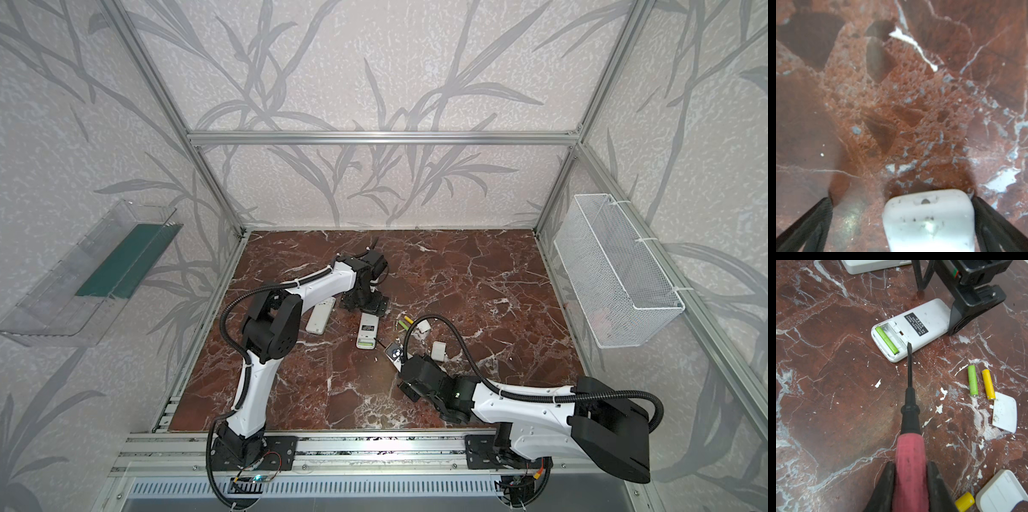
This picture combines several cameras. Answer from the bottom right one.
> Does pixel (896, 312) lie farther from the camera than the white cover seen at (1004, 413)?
Yes.
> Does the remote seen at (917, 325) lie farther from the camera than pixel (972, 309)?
Yes.
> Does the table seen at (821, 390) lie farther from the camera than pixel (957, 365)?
No.
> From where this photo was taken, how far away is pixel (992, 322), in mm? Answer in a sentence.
From the viewpoint of this photo, pixel (992, 322) is 260 mm away.
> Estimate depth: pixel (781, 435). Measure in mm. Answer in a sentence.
Relative to the camera, pixel (781, 435) sits at a depth of 144 mm.
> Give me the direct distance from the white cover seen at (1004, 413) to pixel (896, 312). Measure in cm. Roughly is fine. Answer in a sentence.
A string stretched from the white cover seen at (1004, 413) to pixel (896, 312) would measure 21 cm.
